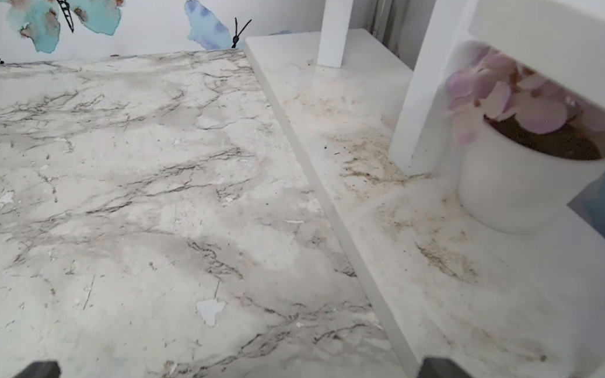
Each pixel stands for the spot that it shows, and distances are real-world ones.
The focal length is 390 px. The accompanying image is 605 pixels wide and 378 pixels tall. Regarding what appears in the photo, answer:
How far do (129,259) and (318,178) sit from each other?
0.142 metres

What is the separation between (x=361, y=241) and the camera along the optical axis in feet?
0.853

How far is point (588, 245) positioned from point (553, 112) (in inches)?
3.51

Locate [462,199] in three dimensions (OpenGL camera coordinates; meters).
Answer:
(0.102, -0.006, -0.286)

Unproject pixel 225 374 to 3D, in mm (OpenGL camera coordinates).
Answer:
(-39, -84, -192)

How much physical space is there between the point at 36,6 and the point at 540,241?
507 millimetres

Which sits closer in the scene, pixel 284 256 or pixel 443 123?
pixel 284 256

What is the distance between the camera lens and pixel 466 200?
0.280 m

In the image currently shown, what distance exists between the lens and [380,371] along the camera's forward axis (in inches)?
8.26

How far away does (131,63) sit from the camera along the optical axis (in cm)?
40.8

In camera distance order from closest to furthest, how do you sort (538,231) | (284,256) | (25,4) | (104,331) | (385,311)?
(104,331) < (385,311) < (284,256) < (538,231) < (25,4)

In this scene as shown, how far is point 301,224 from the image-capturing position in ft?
0.891

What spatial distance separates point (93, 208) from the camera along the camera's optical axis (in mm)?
249

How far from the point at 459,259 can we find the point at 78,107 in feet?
1.072

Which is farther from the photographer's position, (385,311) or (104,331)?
(385,311)

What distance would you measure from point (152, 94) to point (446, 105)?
25.9 centimetres

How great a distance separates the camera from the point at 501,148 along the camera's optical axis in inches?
9.54

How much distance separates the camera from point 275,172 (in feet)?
1.005

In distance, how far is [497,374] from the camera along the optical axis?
20.7cm

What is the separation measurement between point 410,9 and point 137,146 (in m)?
0.355

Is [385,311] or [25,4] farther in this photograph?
[25,4]

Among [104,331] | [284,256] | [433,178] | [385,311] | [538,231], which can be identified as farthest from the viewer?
[433,178]

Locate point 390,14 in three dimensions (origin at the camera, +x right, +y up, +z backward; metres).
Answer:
(0.102, 0.200, -0.498)
